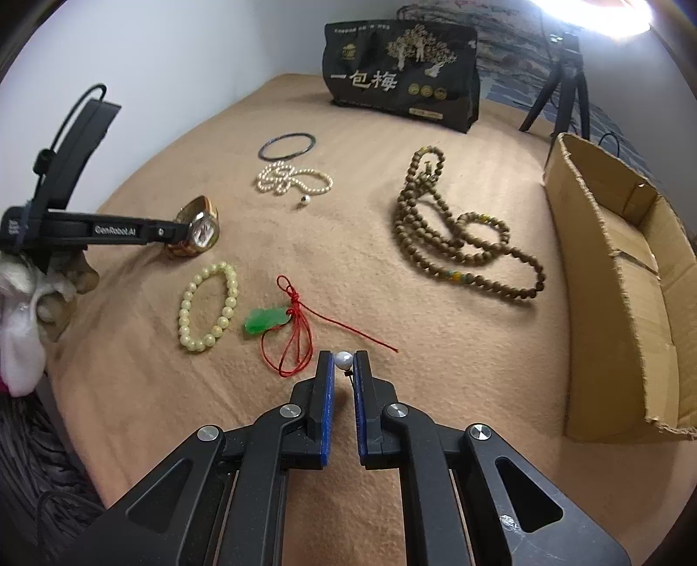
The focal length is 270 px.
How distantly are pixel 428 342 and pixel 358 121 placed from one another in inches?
11.96

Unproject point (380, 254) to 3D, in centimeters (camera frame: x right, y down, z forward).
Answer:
(2.4, -2.3, 17.6)

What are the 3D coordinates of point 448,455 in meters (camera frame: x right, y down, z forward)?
(0.031, 0.049, 0.064)

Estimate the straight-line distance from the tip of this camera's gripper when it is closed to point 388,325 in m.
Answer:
0.03

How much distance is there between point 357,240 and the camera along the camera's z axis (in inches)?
7.28

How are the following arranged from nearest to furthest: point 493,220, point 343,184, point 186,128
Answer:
point 493,220 < point 343,184 < point 186,128

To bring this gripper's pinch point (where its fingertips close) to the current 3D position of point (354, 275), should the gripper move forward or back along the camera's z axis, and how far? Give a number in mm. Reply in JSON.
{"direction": "forward", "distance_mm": 39}

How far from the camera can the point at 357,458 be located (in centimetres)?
11.1

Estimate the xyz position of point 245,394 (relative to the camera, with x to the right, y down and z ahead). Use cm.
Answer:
(-5.5, 5.9, 13.5)

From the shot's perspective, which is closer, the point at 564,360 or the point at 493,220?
the point at 564,360

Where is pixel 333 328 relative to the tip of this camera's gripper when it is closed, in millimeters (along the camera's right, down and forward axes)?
(-7, -15, 21)

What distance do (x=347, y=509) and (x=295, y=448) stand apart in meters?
0.07

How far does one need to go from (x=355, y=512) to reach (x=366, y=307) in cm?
11.4

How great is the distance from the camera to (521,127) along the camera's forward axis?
11.62 inches

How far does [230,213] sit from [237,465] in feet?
0.70

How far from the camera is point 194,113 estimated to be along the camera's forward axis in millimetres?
399

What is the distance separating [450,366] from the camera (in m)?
0.13

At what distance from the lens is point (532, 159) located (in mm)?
241

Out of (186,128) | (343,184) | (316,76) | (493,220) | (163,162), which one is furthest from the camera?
(316,76)

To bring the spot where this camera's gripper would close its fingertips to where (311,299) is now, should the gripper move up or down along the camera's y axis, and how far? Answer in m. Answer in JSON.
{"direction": "up", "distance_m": 0.030}

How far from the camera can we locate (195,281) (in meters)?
0.18

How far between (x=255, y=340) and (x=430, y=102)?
0.34 m

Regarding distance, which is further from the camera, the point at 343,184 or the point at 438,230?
the point at 343,184

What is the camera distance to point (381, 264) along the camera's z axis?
0.559 feet

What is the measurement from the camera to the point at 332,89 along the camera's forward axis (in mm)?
342

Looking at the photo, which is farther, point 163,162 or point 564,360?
point 163,162

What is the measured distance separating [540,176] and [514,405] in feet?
0.83
